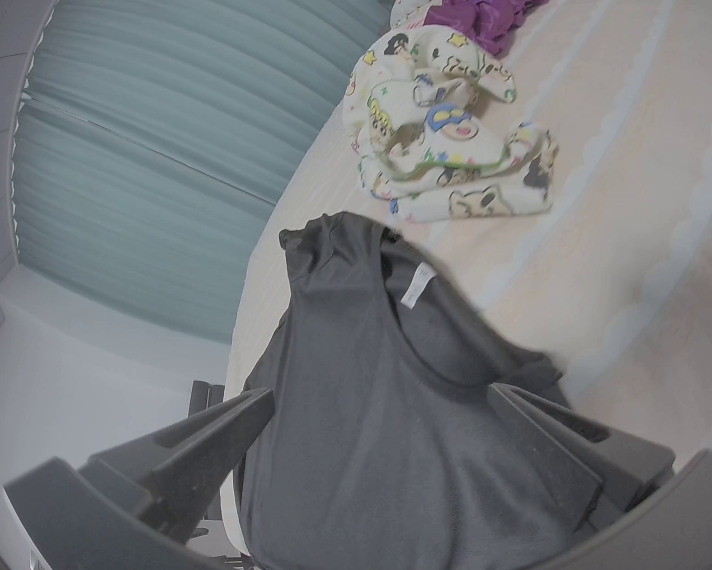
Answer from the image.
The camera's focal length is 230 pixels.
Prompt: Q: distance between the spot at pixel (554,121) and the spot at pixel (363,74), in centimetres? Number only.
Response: 27.6

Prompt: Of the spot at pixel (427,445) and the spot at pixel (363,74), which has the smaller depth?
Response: spot at pixel (427,445)

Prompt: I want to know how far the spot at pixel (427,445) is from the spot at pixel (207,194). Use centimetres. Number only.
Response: 181.2

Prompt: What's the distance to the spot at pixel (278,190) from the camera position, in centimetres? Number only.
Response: 151.7

